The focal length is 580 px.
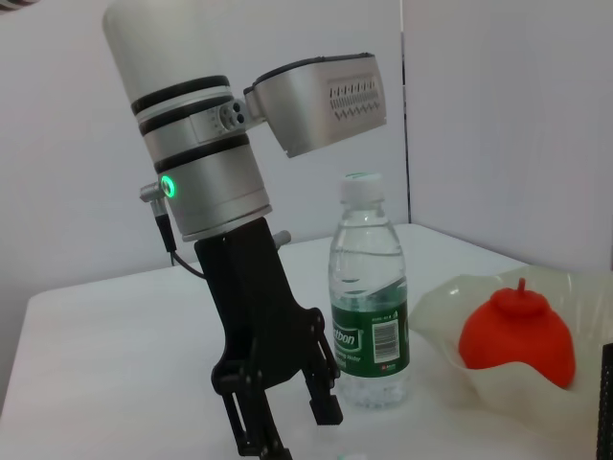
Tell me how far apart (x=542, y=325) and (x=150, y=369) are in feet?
1.13

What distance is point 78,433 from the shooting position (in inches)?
17.68

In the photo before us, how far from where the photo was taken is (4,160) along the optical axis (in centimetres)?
75.3

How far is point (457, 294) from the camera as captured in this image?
1.737 feet

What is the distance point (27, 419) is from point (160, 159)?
11.43 inches

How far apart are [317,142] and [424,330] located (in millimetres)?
220

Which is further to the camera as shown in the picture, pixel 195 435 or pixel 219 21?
pixel 219 21

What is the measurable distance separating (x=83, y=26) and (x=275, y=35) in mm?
255

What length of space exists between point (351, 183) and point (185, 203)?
0.14 metres

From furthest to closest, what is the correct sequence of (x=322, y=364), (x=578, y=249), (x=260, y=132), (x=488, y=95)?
(x=260, y=132)
(x=488, y=95)
(x=578, y=249)
(x=322, y=364)

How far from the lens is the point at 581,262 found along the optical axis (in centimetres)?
67.4

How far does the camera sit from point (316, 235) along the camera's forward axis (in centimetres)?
93.2

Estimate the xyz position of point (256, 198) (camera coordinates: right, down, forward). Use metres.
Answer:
(-0.032, -0.018, 0.324)

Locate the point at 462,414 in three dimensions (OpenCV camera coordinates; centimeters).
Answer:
(11.0, 13.5, 43.1)

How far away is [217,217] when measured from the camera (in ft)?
1.02

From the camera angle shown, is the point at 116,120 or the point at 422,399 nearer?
the point at 422,399

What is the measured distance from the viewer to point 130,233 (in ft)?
2.73

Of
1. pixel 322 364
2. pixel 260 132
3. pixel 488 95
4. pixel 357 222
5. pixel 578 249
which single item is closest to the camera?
pixel 322 364

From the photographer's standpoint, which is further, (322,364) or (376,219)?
(376,219)

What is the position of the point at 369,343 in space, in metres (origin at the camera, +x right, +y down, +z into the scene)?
(0.042, 0.083, 0.428)

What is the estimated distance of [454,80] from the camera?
81.5 cm

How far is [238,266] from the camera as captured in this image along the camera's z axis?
0.32 meters

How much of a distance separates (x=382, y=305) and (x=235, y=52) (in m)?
0.53
